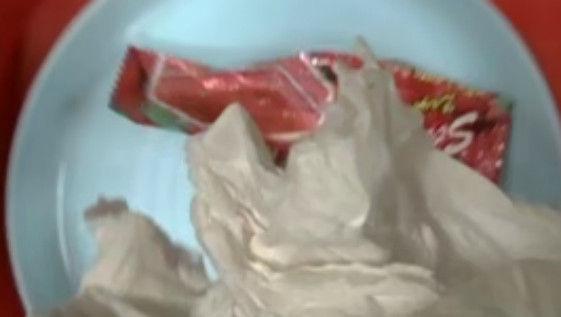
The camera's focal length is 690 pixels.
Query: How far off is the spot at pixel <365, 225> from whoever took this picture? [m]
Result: 0.106 metres
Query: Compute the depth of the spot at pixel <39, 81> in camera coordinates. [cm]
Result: 21.9 centimetres
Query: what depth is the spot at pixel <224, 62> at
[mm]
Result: 230 millimetres
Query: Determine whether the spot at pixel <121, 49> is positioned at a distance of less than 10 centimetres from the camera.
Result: no
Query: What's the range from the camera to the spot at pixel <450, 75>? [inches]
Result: 9.1 inches
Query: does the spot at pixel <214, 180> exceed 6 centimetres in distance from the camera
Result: yes
